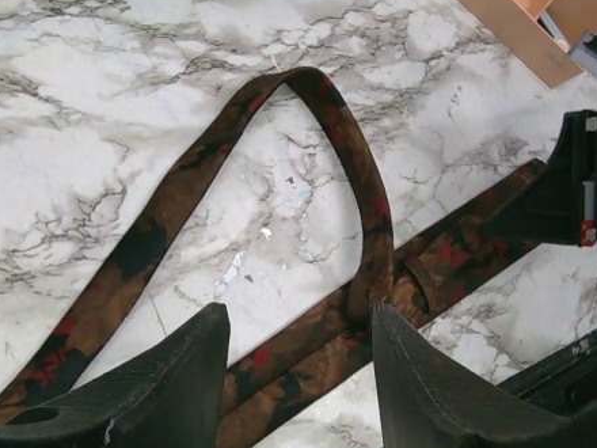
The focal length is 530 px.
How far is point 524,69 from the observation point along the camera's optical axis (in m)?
0.580

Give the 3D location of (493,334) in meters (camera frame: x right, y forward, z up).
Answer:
(0.175, 0.464, -0.099)

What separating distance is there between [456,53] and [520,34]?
8.5 cm

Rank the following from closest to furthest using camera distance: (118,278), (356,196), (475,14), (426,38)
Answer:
(118,278) → (356,196) → (426,38) → (475,14)

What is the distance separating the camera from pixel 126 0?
0.379 meters

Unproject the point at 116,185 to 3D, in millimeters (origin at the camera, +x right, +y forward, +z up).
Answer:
(-115, 344, 24)

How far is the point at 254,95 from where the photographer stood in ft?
1.287

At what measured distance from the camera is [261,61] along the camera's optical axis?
419mm

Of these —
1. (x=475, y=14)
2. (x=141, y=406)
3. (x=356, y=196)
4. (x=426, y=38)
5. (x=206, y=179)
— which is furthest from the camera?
(x=475, y=14)

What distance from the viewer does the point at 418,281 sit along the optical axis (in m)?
0.421

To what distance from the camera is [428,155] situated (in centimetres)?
47.9

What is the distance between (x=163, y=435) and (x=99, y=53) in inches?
12.89

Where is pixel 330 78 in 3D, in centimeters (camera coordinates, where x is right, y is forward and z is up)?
(2.7, 44.7, 12.1)

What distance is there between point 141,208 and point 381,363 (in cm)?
26.0

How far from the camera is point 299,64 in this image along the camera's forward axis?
1.429 ft

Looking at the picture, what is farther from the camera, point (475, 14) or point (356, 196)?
point (475, 14)

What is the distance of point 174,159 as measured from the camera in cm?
36.6

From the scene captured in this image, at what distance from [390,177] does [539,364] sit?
230 mm

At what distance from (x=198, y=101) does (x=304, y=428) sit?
241 millimetres

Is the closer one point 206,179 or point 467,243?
point 206,179

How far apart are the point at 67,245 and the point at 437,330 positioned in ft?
0.948

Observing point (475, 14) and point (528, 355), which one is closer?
point (528, 355)

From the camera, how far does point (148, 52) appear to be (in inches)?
14.85
